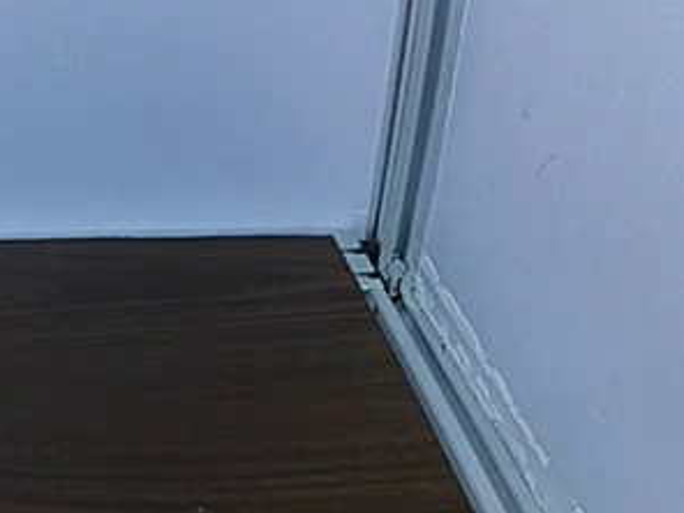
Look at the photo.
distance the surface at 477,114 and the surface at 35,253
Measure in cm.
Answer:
25.9 centimetres
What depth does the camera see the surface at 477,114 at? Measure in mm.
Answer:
429 millimetres
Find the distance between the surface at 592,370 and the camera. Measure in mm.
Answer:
331 millimetres
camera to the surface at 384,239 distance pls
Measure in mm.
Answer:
503 millimetres
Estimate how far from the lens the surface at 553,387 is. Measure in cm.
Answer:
36.1 centimetres
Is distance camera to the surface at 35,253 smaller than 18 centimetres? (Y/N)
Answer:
N
